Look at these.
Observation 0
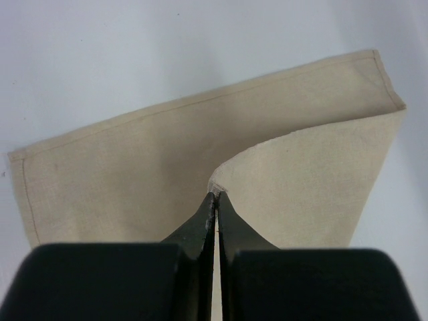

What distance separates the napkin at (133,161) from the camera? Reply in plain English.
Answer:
0.281 meters.
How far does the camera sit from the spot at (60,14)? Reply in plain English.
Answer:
Maybe 0.280 meters.
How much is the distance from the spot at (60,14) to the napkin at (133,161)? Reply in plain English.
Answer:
Roughly 0.178 meters.
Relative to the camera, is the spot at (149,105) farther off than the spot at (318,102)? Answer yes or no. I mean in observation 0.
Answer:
no
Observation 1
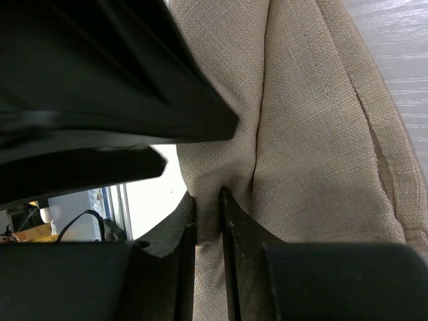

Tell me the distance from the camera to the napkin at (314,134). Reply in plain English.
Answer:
That's 0.109 meters.
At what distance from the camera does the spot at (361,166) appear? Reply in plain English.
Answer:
Somewhere near 0.099 meters.
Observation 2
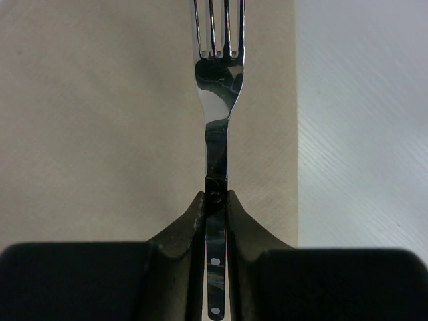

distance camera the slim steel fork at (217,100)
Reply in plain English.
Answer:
Maybe 0.129 meters.
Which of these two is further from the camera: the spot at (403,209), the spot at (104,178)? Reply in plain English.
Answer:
The spot at (403,209) sits farther back.
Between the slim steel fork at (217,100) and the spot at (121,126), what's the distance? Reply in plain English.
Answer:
Straight line: 0.106 meters.
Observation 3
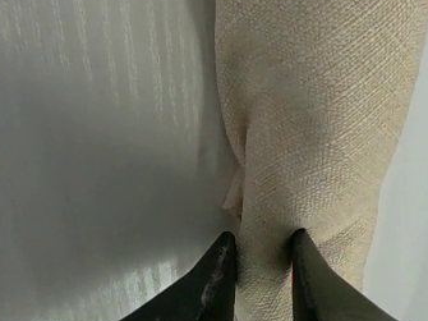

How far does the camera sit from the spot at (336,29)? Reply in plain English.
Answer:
0.113 meters from the camera.
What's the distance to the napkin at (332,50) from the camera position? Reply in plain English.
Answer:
Its depth is about 0.115 meters.
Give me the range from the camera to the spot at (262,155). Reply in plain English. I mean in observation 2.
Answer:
0.222 meters.
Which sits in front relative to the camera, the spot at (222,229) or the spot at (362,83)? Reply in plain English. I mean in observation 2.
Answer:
The spot at (222,229) is the nearer one.
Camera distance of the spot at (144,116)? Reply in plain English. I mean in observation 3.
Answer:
Close to 0.117 meters.
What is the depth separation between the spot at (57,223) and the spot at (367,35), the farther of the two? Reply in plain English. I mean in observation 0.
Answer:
0.122 meters farther.
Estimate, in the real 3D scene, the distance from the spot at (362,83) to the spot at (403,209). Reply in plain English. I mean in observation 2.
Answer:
Approximately 0.129 meters.
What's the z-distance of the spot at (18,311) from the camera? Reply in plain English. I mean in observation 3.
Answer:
Depth: 0.114 meters.
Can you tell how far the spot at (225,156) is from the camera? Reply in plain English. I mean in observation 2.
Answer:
Maybe 0.135 meters.
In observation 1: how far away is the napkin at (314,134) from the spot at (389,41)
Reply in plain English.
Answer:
~0.040 meters
